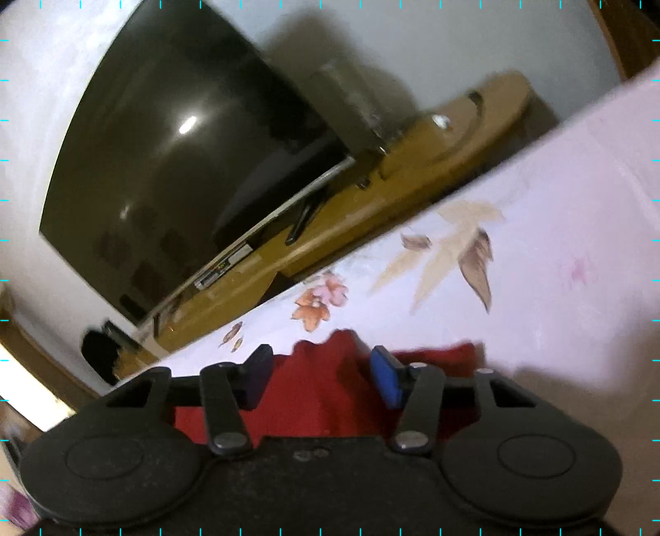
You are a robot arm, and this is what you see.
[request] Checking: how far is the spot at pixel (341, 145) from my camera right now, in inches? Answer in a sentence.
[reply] In this image, the depth of the spot at pixel (341, 145) is roughly 25.3 inches.
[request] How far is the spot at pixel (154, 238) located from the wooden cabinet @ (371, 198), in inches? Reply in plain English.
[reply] Straight-line distance, the spot at pixel (154, 238) to the wooden cabinet @ (371, 198): 27.6 inches.
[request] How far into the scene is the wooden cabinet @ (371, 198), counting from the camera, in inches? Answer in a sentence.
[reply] The wooden cabinet @ (371, 198) appears at a camera distance of 23.3 inches.
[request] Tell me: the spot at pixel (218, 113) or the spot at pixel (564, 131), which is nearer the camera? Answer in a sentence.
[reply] Between the spot at pixel (564, 131) and the spot at pixel (218, 113), the nearer to the camera turns out to be the spot at pixel (564, 131).
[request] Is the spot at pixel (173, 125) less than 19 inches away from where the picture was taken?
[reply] No
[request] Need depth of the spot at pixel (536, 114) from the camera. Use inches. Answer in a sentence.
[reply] From the lens, the spot at pixel (536, 114) is about 26.4 inches away.
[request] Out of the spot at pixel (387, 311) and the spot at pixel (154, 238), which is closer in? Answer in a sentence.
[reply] For the spot at pixel (387, 311) versus the spot at pixel (154, 238), closer to the camera is the spot at pixel (387, 311).
